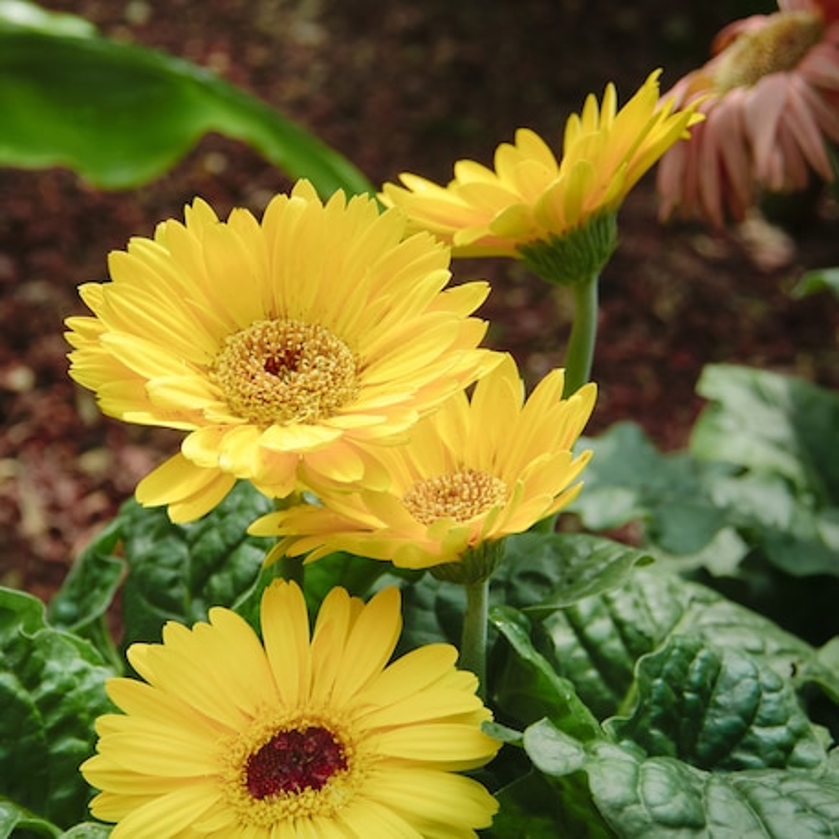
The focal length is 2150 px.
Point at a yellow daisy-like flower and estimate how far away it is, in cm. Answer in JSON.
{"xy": [275, 343], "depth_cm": 45.6}
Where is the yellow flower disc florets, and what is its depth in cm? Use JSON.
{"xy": [286, 372], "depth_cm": 45.1}
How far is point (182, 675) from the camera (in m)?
0.437
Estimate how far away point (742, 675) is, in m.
0.487
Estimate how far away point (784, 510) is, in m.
0.667
